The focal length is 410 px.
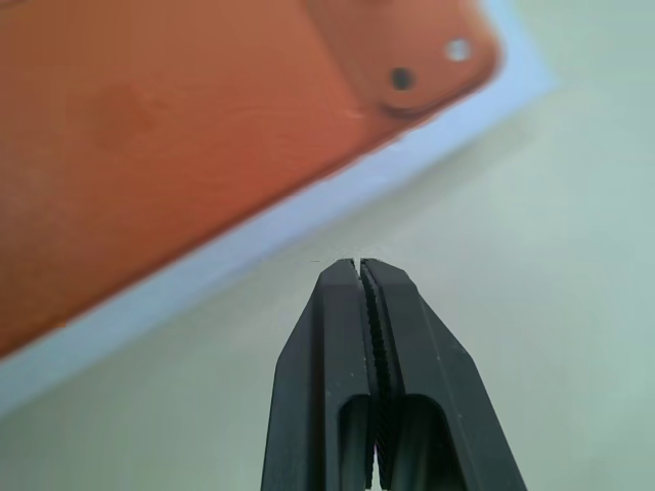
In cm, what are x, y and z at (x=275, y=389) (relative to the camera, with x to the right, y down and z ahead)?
(-0.7, 2.3, 6.3)

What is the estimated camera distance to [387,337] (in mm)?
68

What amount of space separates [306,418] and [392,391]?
13 mm

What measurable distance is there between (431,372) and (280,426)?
24 mm

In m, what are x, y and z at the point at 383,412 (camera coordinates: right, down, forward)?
(0.010, 0.026, 0.063)

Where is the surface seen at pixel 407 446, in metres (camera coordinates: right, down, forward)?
(0.013, 0.032, 0.063)

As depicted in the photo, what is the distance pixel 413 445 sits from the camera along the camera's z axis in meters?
0.062

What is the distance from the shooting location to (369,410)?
0.061 m

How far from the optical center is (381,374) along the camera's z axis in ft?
0.214

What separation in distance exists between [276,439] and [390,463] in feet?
0.069

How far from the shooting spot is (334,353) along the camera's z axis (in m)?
0.064

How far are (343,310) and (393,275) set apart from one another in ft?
0.053

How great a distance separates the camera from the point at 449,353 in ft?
0.220

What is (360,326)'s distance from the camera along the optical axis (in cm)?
6.9

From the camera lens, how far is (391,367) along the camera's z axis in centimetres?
6.3

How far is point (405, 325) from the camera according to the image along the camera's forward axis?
0.069m
